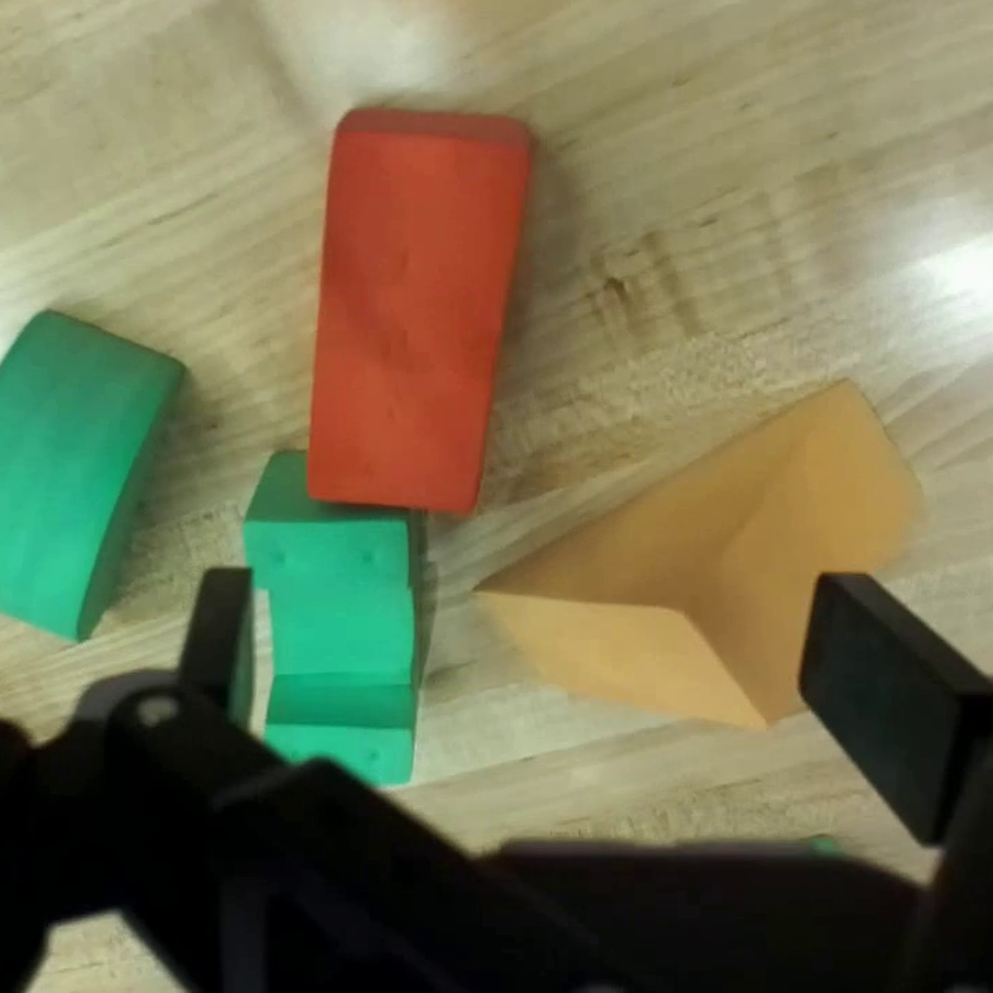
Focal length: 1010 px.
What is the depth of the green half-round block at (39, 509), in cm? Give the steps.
Real size ~ 7.2 cm
Endpoints: (5, 614), (101, 328)
Apparent size = sqrt((101 - 5)**2 + (614 - 328)**2) = 302 px
Distance = focal length * real size / apparent size = 1010 * 7.2 / 302 = 24.1 cm
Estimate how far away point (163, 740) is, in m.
0.11
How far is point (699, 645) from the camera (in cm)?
21.0
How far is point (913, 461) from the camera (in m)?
0.24
